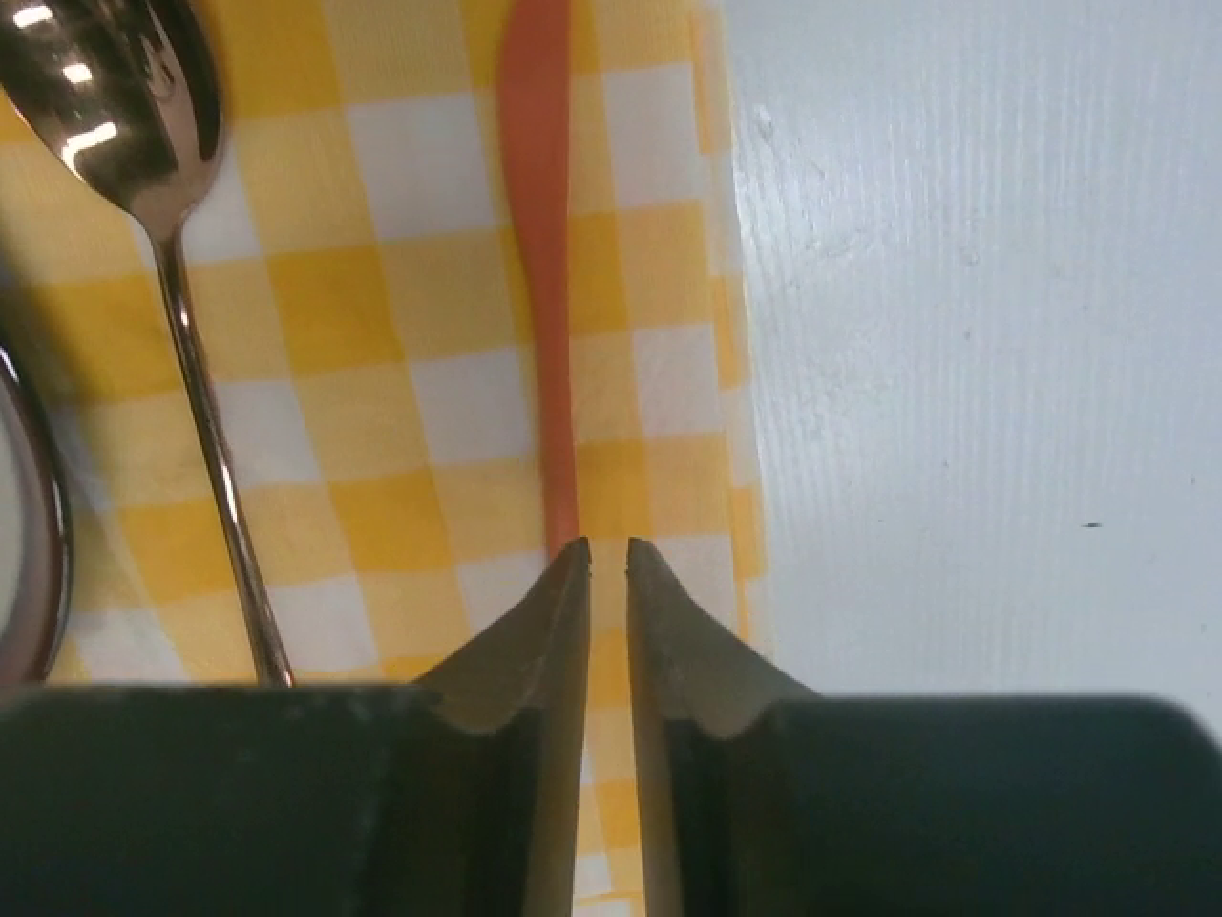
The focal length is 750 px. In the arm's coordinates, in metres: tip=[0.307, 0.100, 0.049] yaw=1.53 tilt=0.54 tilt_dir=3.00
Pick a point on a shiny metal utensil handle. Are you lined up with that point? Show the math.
Shiny metal utensil handle: pixel (193, 362)
Going straight down, the gripper lands at: (600, 496)
Error right in the picture ≈ -0.088 m
Error up in the picture ≈ 0.035 m
Picture right, in the arm's axes = (cos(yaw), sin(yaw)) = (cos(1.53), sin(1.53)) = (0.041, 0.999)
Picture up, in the arm's axes = (-sin(yaw), cos(yaw)) = (-0.999, 0.041)
Move = error right × picture right + error up × picture up = -0.088 × (0.041, 0.999) + 0.035 × (-0.999, 0.041) = (-0.039, -0.086) m
Goal = tip + move = (0.307, 0.100) + (-0.039, -0.086) = (0.268, 0.014) m
Length of the move = √((-0.039)² + (-0.086)²) = 0.094 m
Lined up (within 0.02 m)? 0.094 ≥ 0.02, so no
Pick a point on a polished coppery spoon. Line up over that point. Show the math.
Polished coppery spoon: pixel (111, 77)
Going straight down, the gripper lands at: (600, 496)
Error right in the picture ≈ -0.086 m
Error up in the picture ≈ 0.089 m
Picture right, in the arm's axes = (cos(yaw), sin(yaw)) = (cos(1.53), sin(1.53)) = (0.041, 0.999)
Picture up, in the arm's axes = (-sin(yaw), cos(yaw)) = (-0.999, 0.041)
Move = error right × picture right + error up × picture up = -0.086 × (0.041, 0.999) + 0.089 × (-0.999, 0.041) = (-0.092, -0.082) m
Goal = tip + move = (0.307, 0.100) + (-0.092, -0.082) = (0.215, 0.018) m
Length of the move = √((-0.092)² + (-0.082)²) = 0.123 m
Lined up to begin with (within 0.02 m)? 0.123 ≥ 0.02, so no
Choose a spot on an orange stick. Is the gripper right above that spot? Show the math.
Orange stick: pixel (531, 81)
Going straight down, the gripper lands at: (600, 496)
Error right in the picture ≈ -0.013 m
Error up in the picture ≈ 0.090 m
Picture right, in the arm's axes = (cos(yaw), sin(yaw)) = (cos(1.53), sin(1.53)) = (0.041, 0.999)
Picture up, in the arm's axes = (-sin(yaw), cos(yaw)) = (-0.999, 0.041)
Move = error right × picture right + error up × picture up = -0.013 × (0.041, 0.999) + 0.090 × (-0.999, 0.041) = (-0.090, -0.009) m
Goal = tip + move = (0.307, 0.100) + (-0.090, -0.009) = (0.217, 0.091) m
Length of the move = √((-0.090)² + (-0.009)²) = 0.090 m
Lined up (within 0.02 m)? 0.090 ≥ 0.02, so no
